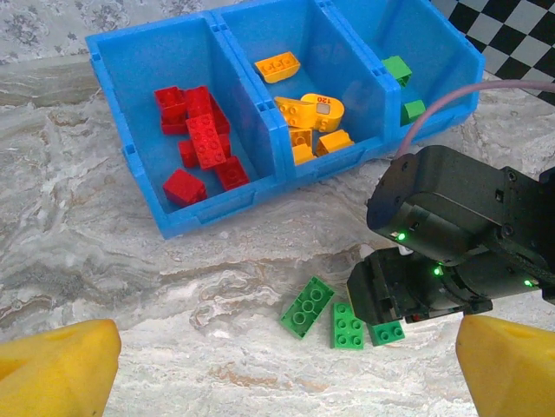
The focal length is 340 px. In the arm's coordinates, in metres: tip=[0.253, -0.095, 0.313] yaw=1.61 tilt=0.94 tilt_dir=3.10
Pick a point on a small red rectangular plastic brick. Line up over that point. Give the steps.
Small red rectangular plastic brick: pixel (231, 175)
Spot straight below the gripper: (258, 376)
Error right in the picture ≈ -0.042 m
Error up in the picture ≈ 0.228 m
Picture right, in the arm's axes = (cos(yaw), sin(yaw)) = (cos(1.61), sin(1.61)) = (-0.039, 0.999)
Picture up, in the arm's axes = (-sin(yaw), cos(yaw)) = (-0.999, -0.039)
Move = error right × picture right + error up × picture up = -0.042 × (-0.039, 0.999) + 0.228 × (-0.999, -0.039) = (-0.226, -0.051) m
Target = tip + move = (0.253, -0.095) + (-0.226, -0.051) = (0.027, -0.146) m
Length of the move = √((-0.226)² + (-0.051)²) = 0.232 m
Lined up to begin with (within 0.02 m)? 0.232 ≥ 0.02, so no
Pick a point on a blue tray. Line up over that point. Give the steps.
Blue tray: pixel (340, 39)
Spot straight below the gripper: (258, 376)
Error right in the picture ≈ 0.090 m
Error up in the picture ≈ 0.388 m
Picture right, in the arm's axes = (cos(yaw), sin(yaw)) = (cos(1.61), sin(1.61)) = (-0.039, 0.999)
Picture up, in the arm's axes = (-sin(yaw), cos(yaw)) = (-0.999, -0.039)
Move = error right × picture right + error up × picture up = 0.090 × (-0.039, 0.999) + 0.388 × (-0.999, -0.039) = (-0.391, 0.075) m
Target = tip + move = (0.253, -0.095) + (-0.391, 0.075) = (-0.138, -0.020) m
Length of the move = √((-0.391)² + 0.075²) = 0.398 m
Lined up to begin with (within 0.02 m)? 0.398 ≥ 0.02, so no
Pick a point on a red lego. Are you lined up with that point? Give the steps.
Red lego: pixel (184, 188)
Spot straight below the gripper: (258, 376)
Error right in the picture ≈ -0.095 m
Error up in the picture ≈ 0.198 m
Picture right, in the arm's axes = (cos(yaw), sin(yaw)) = (cos(1.61), sin(1.61)) = (-0.039, 0.999)
Picture up, in the arm's axes = (-sin(yaw), cos(yaw)) = (-0.999, -0.039)
Move = error right × picture right + error up × picture up = -0.095 × (-0.039, 0.999) + 0.198 × (-0.999, -0.039) = (-0.194, -0.103) m
Target = tip + move = (0.253, -0.095) + (-0.194, -0.103) = (0.059, -0.198) m
Length of the move = √((-0.194)² + (-0.103)²) = 0.220 m
Lined up (within 0.02 m)? 0.220 ≥ 0.02, so no
